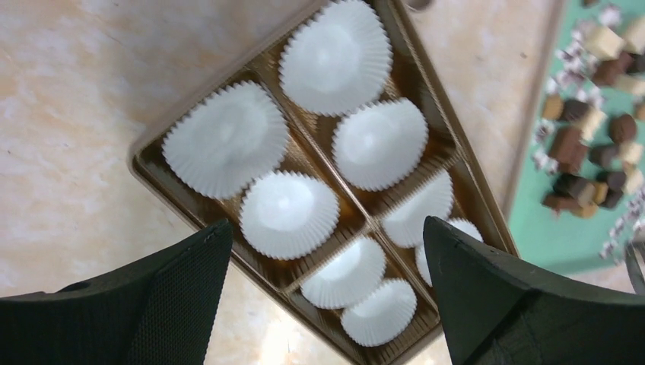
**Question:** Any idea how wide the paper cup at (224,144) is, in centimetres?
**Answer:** About 8.6 centimetres.

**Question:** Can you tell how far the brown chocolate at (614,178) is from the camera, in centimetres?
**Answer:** It's 39.6 centimetres away.

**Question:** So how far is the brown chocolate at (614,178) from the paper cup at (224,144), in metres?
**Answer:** Estimated: 0.453 metres.

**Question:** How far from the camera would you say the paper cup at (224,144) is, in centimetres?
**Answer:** It's about 25.0 centimetres away.

